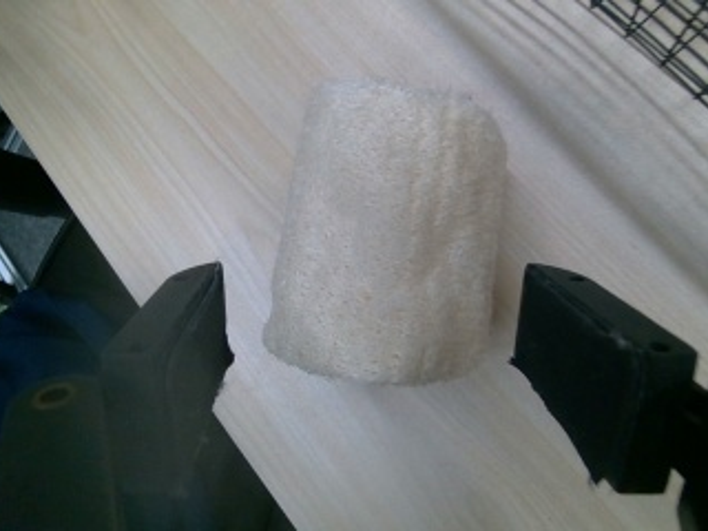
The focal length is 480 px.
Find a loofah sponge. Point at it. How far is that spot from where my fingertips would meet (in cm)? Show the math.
Where the fingertips would meet: at (366, 293), depth ≈ 11.2 cm
Loofah sponge: at (386, 253), depth ≈ 12.0 cm
Forward = object depth − fingertip depth = 12.0 − 11.2 = 0.8 cm
Right of the fingertips ≈ 0.5 cm
Down from the fingertips ≈ -0.9 cm
Total distance = √(forward² + right² + down²) = √(0.8² + 0.5² + (-0.9)²) = 1.3 cm
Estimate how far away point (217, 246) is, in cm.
21.4
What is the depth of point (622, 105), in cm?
14.7
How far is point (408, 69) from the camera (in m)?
0.174
